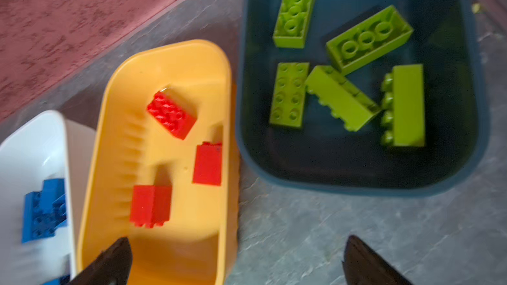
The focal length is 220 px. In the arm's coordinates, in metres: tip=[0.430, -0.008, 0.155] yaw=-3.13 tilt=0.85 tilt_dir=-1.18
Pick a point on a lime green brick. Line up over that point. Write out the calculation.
Lime green brick: pixel (288, 96)
Spot straight below the gripper: (286, 221)
Error right in the image ~ 0.015 m
Error up in the image ~ 0.115 m
Image right, in the arm's axes = (cos(yaw), sin(yaw)) = (cos(-3.13), sin(-3.13)) = (-1.000, -0.012)
Image up, in the arm's axes = (-sin(yaw), cos(yaw)) = (0.012, -1.000)
Move = error right * image right + error up * image up = 0.015 * (-1.000, -0.012) + 0.115 * (0.012, -1.000) = (-0.014, -0.115) m
New position = tip + move = (0.430, -0.008) + (-0.014, -0.115) = (0.416, -0.123) m
Length of the move = sqrt((-0.014)**2 + (-0.115)**2) = 0.116 m
Lined up before the move (within 0.02 m)? 0.116 >= 0.02, so no
